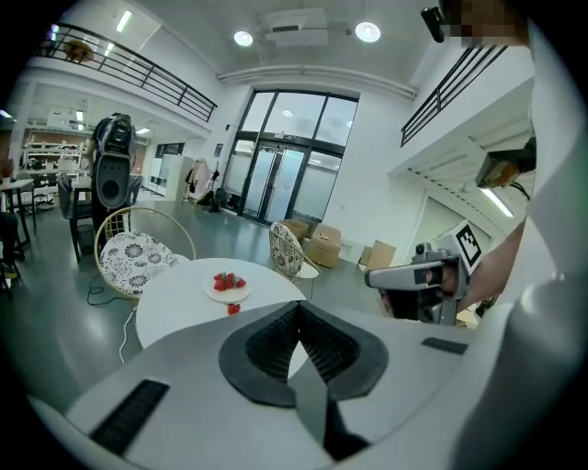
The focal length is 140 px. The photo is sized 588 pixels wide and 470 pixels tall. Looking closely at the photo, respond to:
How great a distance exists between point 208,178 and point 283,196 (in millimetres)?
2396

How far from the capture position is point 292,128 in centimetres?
350.1

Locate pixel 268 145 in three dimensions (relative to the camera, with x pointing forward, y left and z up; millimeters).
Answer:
(3739, 820, 2683)

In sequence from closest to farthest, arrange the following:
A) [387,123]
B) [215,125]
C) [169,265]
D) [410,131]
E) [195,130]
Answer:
1. [169,265]
2. [410,131]
3. [387,123]
4. [195,130]
5. [215,125]

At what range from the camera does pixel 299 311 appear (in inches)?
3.91

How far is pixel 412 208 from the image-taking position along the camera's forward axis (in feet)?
9.525

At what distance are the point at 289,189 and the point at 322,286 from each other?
2.853m

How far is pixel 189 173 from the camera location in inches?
140.80

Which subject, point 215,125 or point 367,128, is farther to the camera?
point 215,125

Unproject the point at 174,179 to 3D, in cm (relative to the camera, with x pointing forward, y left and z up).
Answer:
(349.1, 396.3, 178.5)

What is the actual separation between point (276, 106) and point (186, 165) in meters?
3.520

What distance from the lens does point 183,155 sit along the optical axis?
12.688 ft

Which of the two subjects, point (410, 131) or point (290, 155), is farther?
point (290, 155)

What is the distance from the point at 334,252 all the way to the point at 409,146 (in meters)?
2.551

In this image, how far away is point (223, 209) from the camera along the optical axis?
14.161ft

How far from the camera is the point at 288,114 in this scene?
3447mm

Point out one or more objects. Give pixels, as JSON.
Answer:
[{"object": "railed mezzanine", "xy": [138, 69]}]

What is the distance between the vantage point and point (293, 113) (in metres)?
3.415
